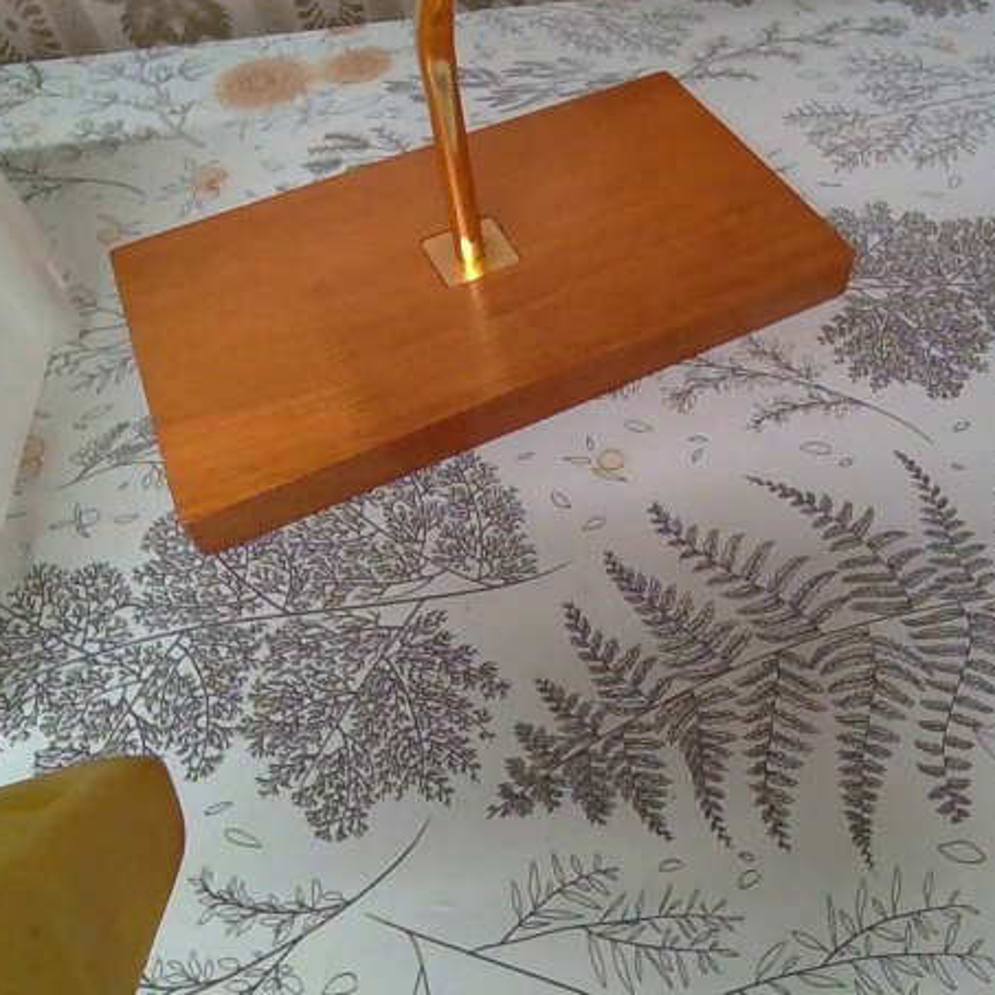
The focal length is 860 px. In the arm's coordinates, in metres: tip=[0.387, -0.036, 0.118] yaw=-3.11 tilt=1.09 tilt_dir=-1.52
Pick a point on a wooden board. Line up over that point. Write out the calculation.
Wooden board: at (312, 363)
Spot straight below the gripper: (622, 945)
Gap right in the picture: about -0.085 m
Gap up in the picture: about 0.147 m
Picture right, in the arm's axes = (cos(yaw), sin(yaw)) = (cos(-3.11), sin(-3.11)) = (-1.000, -0.032)
Picture up, in the arm's axes = (-sin(yaw), cos(yaw)) = (0.032, -1.000)
Move = gap right * picture right + gap up * picture up = -0.085 * (-1.000, -0.032) + 0.147 * (0.032, -1.000) = (0.090, -0.144) m
New position = tip + move = (0.387, -0.036) + (0.090, -0.144) = (0.477, -0.180) m
Length of the move = sqrt(0.090^2 + (-0.144)^2) = 0.170 m
Already lined up (within 0.02 m)? 0.170 >= 0.02, so no
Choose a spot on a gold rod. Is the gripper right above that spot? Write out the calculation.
Gold rod: at (449, 137)
Spot straight below the gripper: (622, 945)
Gap right in the picture: about -0.041 m
Gap up in the picture: about 0.186 m
Picture right, in the arm's axes = (cos(yaw), sin(yaw)) = (cos(-3.11), sin(-3.11)) = (-1.000, -0.032)
Picture up, in the arm's axes = (-sin(yaw), cos(yaw)) = (0.032, -1.000)
Move = gap right * picture right + gap up * picture up = -0.041 * (-1.000, -0.032) + 0.186 * (0.032, -1.000) = (0.047, -0.185) m
New position = tip + move = (0.387, -0.036) + (0.047, -0.185) = (0.434, -0.221) m
Length of the move = sqrt(0.047^2 + (-0.185)^2) = 0.191 m
Lined up (within 0.02 m)? 0.191 >= 0.02, so no
